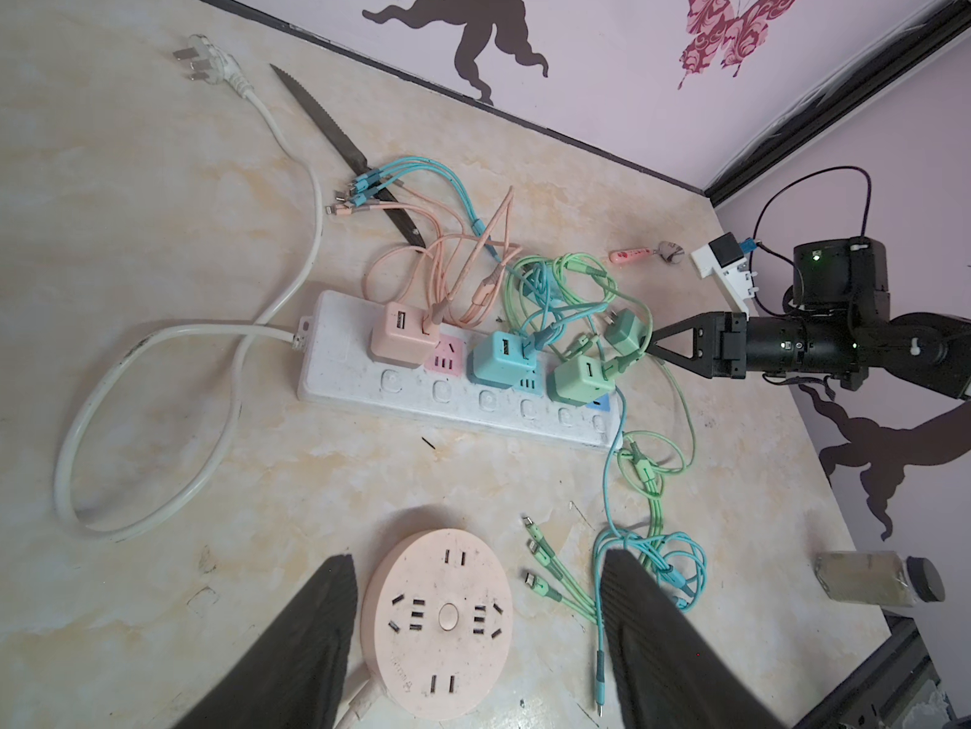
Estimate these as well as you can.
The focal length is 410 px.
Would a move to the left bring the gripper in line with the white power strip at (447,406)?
yes

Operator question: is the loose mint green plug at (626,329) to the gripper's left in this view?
no

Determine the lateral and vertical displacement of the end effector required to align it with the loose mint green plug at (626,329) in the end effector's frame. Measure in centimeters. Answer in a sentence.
In the gripper's own frame, pointing the fingers straight at the loose mint green plug at (626,329) calls for a shift of 13.4 centimetres to the right and 6.5 centimetres down.

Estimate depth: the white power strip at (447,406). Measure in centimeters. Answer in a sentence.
The camera depth at the white power strip at (447,406) is 32.6 centimetres.

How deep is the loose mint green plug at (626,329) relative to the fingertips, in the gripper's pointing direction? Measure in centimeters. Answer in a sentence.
To be level with the loose mint green plug at (626,329), the gripper must still advance 26.8 centimetres.

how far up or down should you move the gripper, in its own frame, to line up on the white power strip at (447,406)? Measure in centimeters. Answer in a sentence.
In the end effector's frame, the vertical correction needed to align with the white power strip at (447,406) is 10.0 centimetres down.

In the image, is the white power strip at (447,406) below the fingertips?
No.

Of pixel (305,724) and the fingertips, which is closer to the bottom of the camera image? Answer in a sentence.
Pixel (305,724) is closer to the bottom edge than the fingertips.

